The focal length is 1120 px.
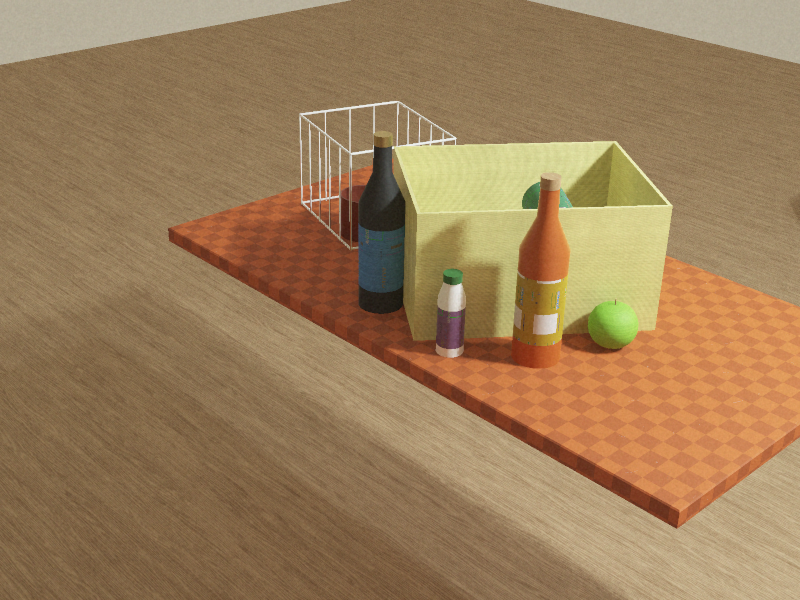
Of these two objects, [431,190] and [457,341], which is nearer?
[457,341]

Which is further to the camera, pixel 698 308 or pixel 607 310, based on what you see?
pixel 698 308

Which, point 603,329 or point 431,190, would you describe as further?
point 431,190

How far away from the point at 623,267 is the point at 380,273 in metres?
0.391

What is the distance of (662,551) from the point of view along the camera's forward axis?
8.271ft

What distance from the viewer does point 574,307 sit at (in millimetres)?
1798

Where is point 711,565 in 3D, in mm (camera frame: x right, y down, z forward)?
(691, 589, 2482)

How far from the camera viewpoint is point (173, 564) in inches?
96.47

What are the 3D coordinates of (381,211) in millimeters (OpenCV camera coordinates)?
(-29, -141, 1782)

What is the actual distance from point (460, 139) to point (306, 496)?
262.6cm

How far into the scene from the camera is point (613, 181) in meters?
2.004

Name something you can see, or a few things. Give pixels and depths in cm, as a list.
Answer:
- bottle (451, 315): 171.0 cm

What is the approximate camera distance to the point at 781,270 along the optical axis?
12.582 feet

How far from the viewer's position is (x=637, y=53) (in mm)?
6317

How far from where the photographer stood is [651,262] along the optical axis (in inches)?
69.95

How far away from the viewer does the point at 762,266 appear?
12.665ft

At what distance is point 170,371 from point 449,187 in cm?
144.4

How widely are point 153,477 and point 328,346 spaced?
761mm
